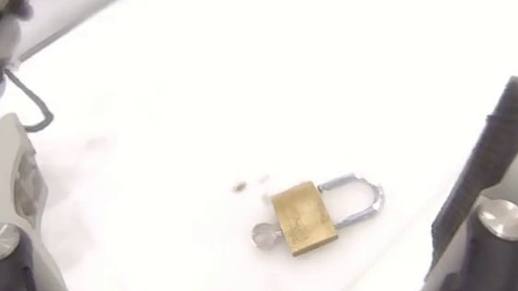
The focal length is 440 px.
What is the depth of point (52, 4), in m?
1.888
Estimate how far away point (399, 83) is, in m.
0.371
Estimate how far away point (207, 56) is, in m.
0.456
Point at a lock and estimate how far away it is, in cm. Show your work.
Pixel: (304, 223)
Edge pixels: (252, 239), (378, 186)
Apparent span = √((378 − 252)² + (239 − 186)²) = 137 px
Actual span ≈ 9.7 cm
Depth = focal length × actual span / apparent span = 440 × 9.7 / 137 = 31.2 cm
